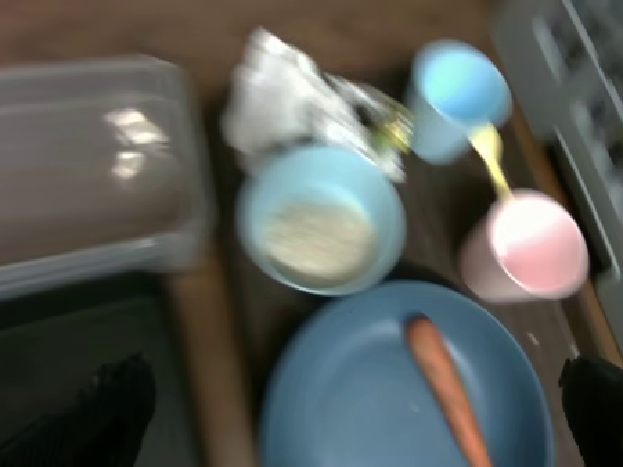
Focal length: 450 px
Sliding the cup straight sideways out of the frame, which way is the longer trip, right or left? left
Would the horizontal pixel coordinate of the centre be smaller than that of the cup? yes
